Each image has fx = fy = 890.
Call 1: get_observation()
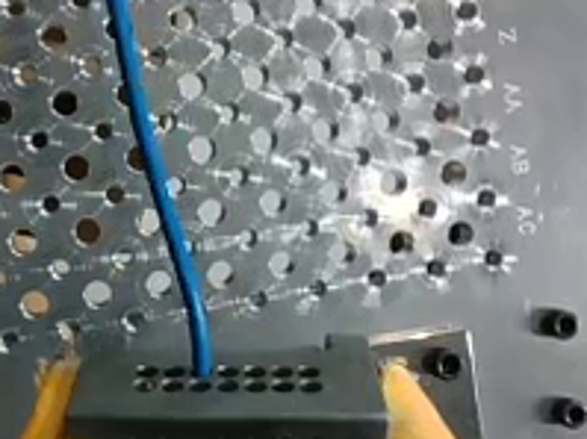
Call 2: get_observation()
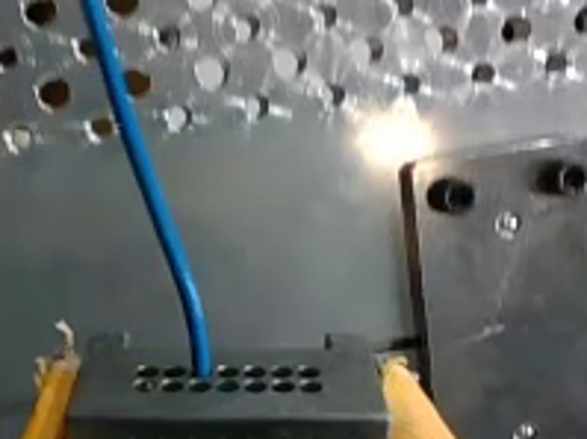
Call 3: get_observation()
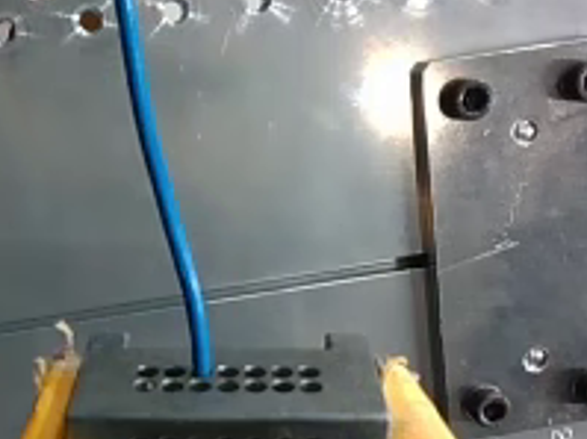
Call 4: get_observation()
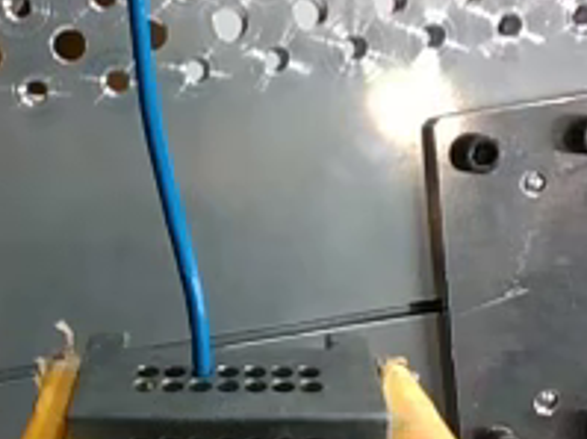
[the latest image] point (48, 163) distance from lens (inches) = 9
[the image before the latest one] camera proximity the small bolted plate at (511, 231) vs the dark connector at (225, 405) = dark connector
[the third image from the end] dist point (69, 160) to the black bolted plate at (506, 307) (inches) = 5
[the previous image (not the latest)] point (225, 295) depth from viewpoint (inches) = 9
